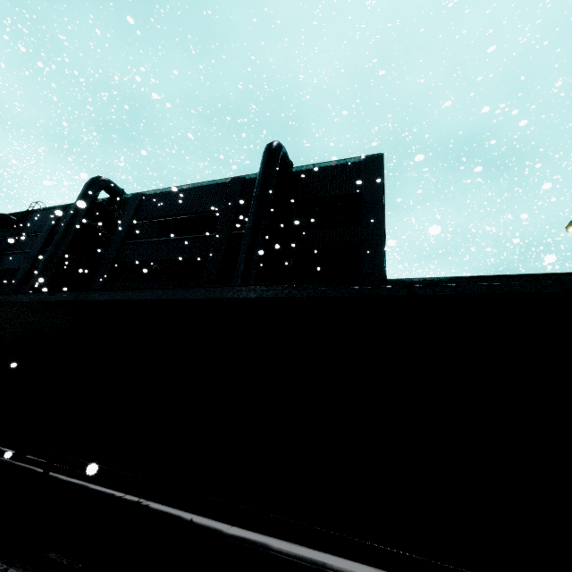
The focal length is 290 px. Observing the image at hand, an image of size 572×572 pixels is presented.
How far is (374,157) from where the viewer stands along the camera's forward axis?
586 inches

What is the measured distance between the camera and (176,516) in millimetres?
5902

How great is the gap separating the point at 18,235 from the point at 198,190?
17.1 metres

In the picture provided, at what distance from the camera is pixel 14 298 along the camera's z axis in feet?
21.7

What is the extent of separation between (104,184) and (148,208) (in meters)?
4.34

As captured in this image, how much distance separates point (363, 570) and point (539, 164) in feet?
43.4

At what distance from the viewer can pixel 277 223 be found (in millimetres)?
15430

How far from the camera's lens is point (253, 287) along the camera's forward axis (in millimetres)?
4449

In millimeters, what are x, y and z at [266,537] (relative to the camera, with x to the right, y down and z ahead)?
(-370, 4838, 5500)

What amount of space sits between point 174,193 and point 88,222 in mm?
7457

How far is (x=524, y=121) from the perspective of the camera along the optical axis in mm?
6367

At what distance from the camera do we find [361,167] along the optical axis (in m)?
15.1

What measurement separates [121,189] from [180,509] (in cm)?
2228

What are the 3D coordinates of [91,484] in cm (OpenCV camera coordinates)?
(-482, 493, 709)

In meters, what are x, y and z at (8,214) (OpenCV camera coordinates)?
(-23.15, -5.93, 23.86)

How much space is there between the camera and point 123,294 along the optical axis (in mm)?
5348

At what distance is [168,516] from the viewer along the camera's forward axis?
589 cm

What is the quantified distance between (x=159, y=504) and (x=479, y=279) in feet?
25.5
